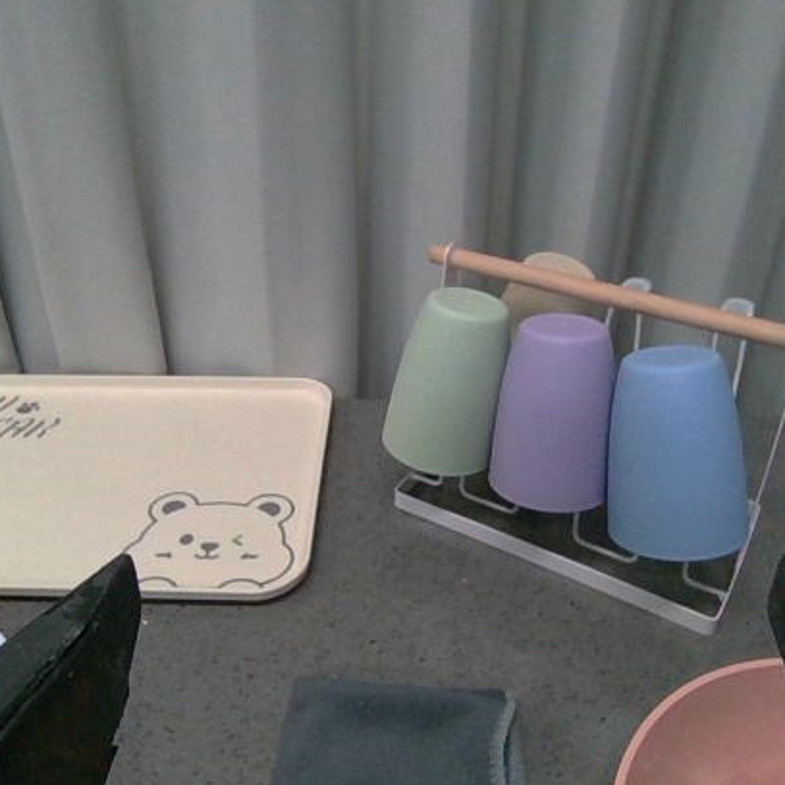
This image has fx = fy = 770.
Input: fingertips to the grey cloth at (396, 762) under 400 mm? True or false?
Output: true
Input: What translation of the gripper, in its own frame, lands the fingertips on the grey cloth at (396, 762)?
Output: right 1 mm, down 272 mm, forward 161 mm
